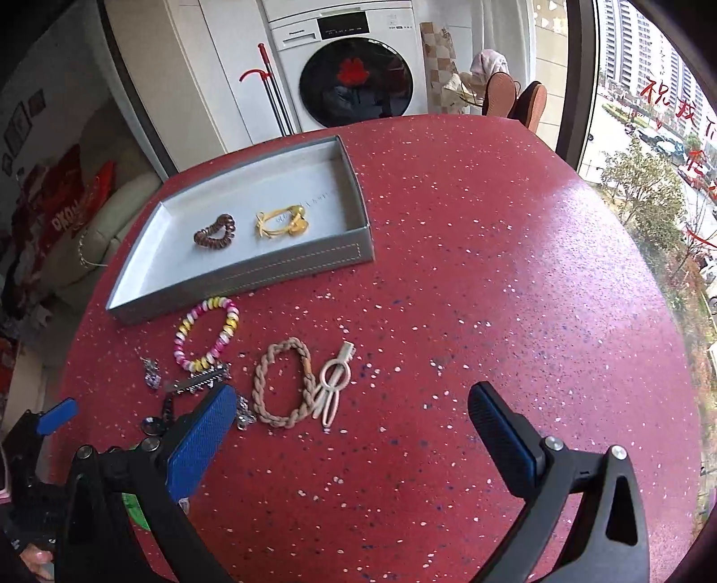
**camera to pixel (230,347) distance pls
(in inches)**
Approx. 8.0 in

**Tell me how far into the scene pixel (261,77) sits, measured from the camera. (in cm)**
Approx. 72.1 cm

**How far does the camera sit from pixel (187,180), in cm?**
Approx. 44.7 cm

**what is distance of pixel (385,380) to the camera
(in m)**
Approx. 0.169 m

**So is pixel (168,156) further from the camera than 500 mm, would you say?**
Yes

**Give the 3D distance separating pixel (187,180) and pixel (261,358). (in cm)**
Approx. 47.2 cm

